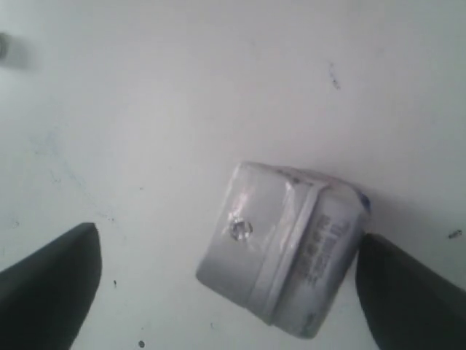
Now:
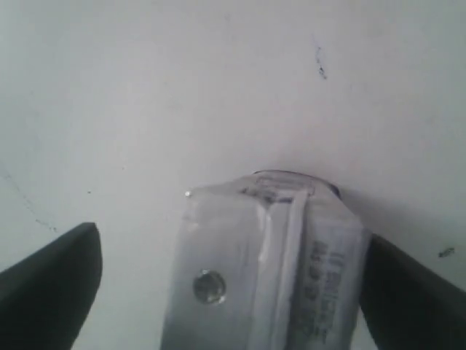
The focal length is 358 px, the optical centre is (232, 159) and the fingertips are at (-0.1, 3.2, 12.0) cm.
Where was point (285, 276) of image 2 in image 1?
[297, 232]
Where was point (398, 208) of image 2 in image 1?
[408, 202]
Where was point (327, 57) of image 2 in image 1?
[339, 71]
